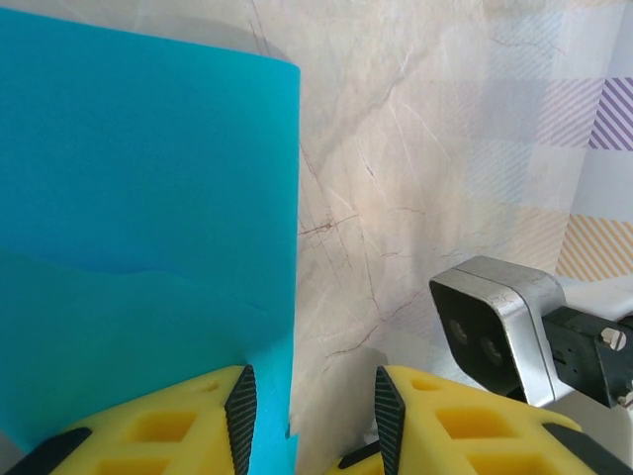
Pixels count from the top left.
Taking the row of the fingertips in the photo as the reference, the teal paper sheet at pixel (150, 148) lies above it.
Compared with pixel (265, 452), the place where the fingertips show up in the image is higher.
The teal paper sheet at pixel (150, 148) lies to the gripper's left.
